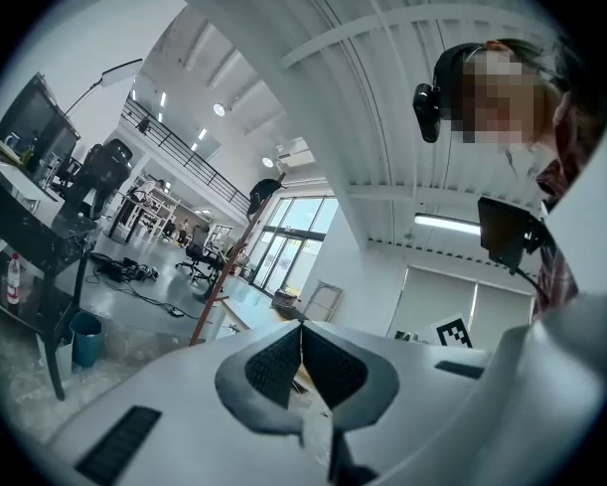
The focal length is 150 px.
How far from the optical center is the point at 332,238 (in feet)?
15.176

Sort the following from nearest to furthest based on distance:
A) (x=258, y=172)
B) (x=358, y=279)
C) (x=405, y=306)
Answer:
1. (x=405, y=306)
2. (x=358, y=279)
3. (x=258, y=172)

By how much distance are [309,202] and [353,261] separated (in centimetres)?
352.9

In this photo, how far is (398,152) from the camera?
1522mm

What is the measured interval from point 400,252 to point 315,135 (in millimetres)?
3294

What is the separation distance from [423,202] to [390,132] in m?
1.077

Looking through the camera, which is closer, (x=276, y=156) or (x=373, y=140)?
(x=373, y=140)

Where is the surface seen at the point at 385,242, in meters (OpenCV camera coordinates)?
(2.154, -0.032, 3.639)

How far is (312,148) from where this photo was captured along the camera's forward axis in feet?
5.704

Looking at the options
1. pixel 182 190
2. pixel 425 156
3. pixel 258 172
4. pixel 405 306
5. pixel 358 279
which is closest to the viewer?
pixel 425 156

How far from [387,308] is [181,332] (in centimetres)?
368.8

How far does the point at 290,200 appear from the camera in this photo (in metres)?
7.052

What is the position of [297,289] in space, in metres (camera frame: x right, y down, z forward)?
(-0.192, 1.528, 4.741)

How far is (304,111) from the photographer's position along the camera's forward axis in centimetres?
135.4

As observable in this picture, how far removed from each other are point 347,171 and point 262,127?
4.853m

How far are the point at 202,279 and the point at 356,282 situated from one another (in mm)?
3687

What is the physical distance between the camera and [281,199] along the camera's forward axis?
24.334 ft

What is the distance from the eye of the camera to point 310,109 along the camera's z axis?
1.386 metres

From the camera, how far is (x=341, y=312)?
11.297 feet

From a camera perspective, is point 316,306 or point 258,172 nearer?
point 316,306

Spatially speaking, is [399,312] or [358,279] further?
[358,279]

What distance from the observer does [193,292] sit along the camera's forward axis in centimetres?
194.1

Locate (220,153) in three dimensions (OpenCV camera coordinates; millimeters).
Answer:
(-3543, -3861, 5362)
